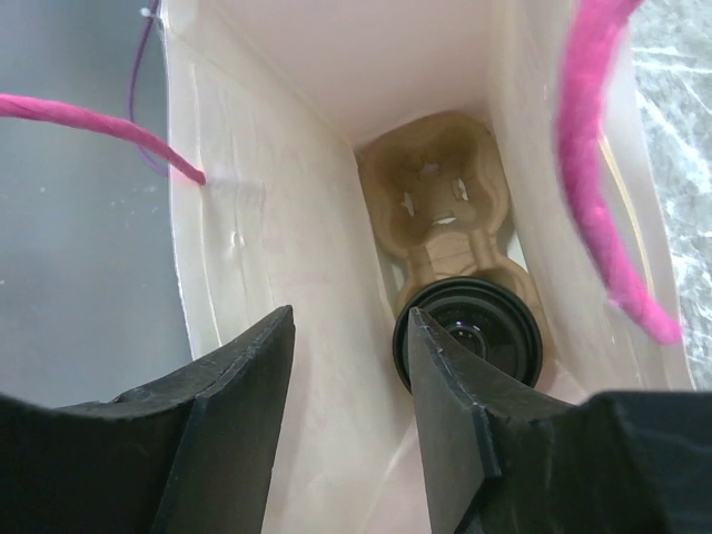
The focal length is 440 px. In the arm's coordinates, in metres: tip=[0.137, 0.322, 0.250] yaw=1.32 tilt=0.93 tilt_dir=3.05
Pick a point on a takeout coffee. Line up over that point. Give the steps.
Takeout coffee: at (481, 337)
Spot straight below the gripper: (412, 297)
Error right in the picture ≈ 0.048 m
Error up in the picture ≈ -0.019 m
Picture right, in the arm's axes = (cos(yaw), sin(yaw)) = (cos(1.32), sin(1.32)) = (0.248, 0.969)
Picture up, in the arm's axes = (-sin(yaw), cos(yaw)) = (-0.969, 0.248)
Move = error right × picture right + error up × picture up = 0.048 × (0.248, 0.969) + (-0.019) × (-0.969, 0.248) = (0.030, 0.042) m
New position = tip + move = (0.137, 0.322) + (0.030, 0.042) = (0.167, 0.364) m
Distance to move = √(0.030² + 0.042²) = 0.052 m
Lined up before the move (within 0.02 m)? 0.052 ≥ 0.02, so no
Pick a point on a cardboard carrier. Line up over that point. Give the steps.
Cardboard carrier: at (445, 200)
Spot straight below the gripper: (412, 297)
Error right in the picture ≈ 0.025 m
Error up in the picture ≈ 0.081 m
Picture right, in the arm's axes = (cos(yaw), sin(yaw)) = (cos(1.32), sin(1.32)) = (0.248, 0.969)
Picture up, in the arm's axes = (-sin(yaw), cos(yaw)) = (-0.969, 0.248)
Move = error right × picture right + error up × picture up = 0.025 × (0.248, 0.969) + 0.081 × (-0.969, 0.248) = (-0.072, 0.044) m
New position = tip + move = (0.137, 0.322) + (-0.072, 0.044) = (0.065, 0.366) m
Distance to move = √((-0.072)² + 0.044²) = 0.084 m
Lined up before the move (within 0.02 m)? 0.084 ≥ 0.02, so no
